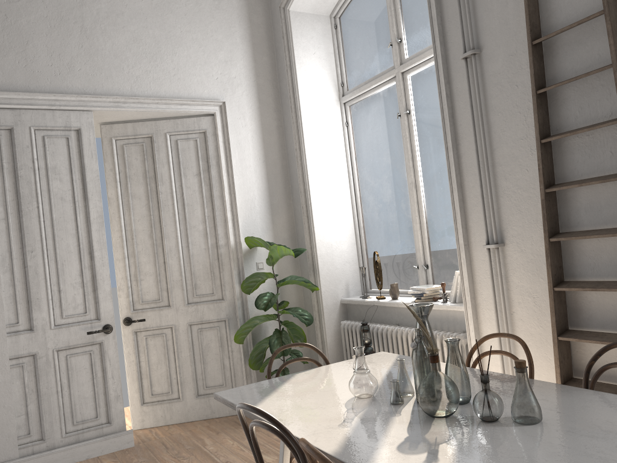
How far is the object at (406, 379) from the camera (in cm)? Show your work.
Edge pixels: (399, 356), (411, 396)
Actual span: about 18.7 cm
Apparent span = sqrt((411 - 399)^2 + (396 - 356)^2) = 42 px
Focal length: about 530 px
Depth = focal length * actual span / apparent span = 530 * 18.7 / 42 = 236.0 cm
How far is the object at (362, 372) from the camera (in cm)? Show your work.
Edge pixels: (363, 346), (363, 398)
Actual span: about 23.3 cm
Apparent span = 398 - 346 = 52 px
Depth = focal length * actual span / apparent span = 530 * 23.3 / 52 = 237.5 cm
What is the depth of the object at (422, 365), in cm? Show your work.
Edge pixels: (419, 328), (416, 394)
Actual span: about 27.5 cm
Apparent span = sqrt((419 - 416)^2 + (394 - 328)^2) = 66 px
Depth = focal length * actual span / apparent span = 530 * 27.5 / 66 = 220.8 cm
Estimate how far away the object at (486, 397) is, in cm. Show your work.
Edge pixels: (484, 340), (484, 421)
Actual span: about 29.3 cm
Apparent span = 421 - 340 = 81 px
Depth = focal length * actual span / apparent span = 530 * 29.3 / 81 = 191.7 cm
